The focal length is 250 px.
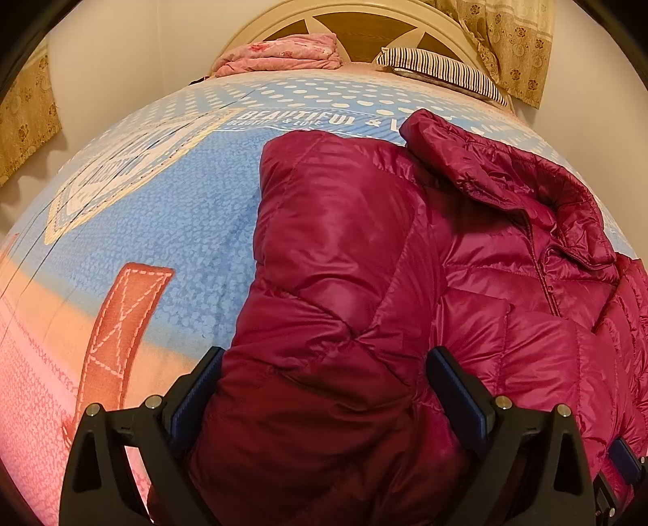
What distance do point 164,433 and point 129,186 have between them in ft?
0.857

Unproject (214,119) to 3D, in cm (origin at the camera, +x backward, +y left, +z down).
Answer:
(-30.0, 17.3, -24.6)

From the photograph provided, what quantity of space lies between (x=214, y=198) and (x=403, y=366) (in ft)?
0.561

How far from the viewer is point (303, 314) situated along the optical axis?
7.6 cm

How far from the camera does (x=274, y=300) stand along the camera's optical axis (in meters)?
0.081

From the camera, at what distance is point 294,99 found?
1.210ft

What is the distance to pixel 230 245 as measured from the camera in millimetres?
143

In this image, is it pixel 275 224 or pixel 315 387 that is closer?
pixel 315 387

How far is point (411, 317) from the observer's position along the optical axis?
3.39 inches

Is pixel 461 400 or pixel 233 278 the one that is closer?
pixel 461 400

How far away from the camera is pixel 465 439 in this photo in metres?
0.062

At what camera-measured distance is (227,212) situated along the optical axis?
161mm

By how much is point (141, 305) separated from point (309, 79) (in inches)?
28.03

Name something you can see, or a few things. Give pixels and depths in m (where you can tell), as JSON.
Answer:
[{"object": "magenta puffer jacket", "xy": [405, 263], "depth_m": 0.093}, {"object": "headboard", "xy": [360, 24]}, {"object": "bed", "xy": [161, 226], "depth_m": 0.153}, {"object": "pink folded blanket", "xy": [283, 55]}]

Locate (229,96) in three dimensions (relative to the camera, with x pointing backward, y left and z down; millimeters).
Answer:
(-430, 225, -424)

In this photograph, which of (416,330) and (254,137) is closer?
(416,330)

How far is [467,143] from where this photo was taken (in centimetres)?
19.7

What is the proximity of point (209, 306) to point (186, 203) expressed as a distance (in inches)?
3.98
